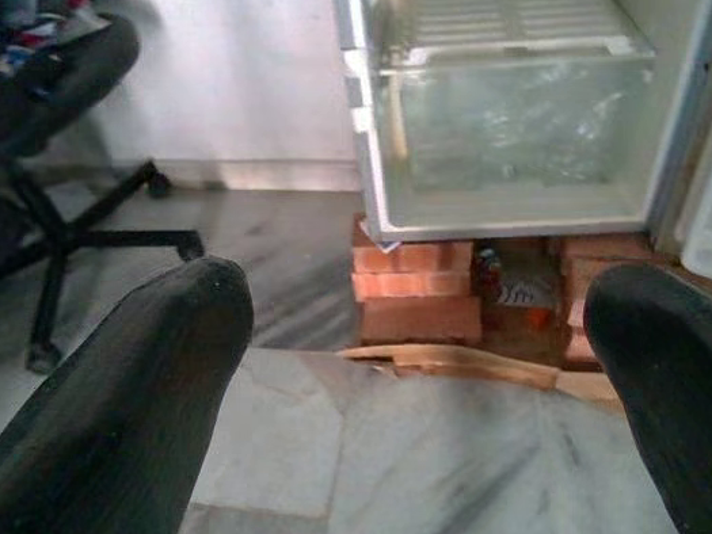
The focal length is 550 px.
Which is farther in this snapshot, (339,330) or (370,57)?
(339,330)

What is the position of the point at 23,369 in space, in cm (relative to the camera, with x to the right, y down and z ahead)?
(-62.8, 19.4, 107.6)

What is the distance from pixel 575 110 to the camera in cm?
80.3

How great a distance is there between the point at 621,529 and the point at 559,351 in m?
0.273

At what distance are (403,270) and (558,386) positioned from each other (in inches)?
12.47

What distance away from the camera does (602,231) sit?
0.842 meters

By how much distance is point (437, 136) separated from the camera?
2.874 ft

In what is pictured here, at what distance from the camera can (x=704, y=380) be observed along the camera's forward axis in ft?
0.222

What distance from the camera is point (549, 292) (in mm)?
1029

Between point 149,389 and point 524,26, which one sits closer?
point 149,389

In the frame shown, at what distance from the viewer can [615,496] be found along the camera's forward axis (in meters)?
0.770

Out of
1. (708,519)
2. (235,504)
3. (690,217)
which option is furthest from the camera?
(235,504)

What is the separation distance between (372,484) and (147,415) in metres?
0.830

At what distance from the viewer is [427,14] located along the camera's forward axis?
2.774 ft

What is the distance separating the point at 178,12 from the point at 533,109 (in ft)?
2.507

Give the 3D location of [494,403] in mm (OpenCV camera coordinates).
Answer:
(228, 225, 898)

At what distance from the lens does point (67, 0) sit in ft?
3.189

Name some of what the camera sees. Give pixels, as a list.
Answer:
- clear drawer (518, 118)
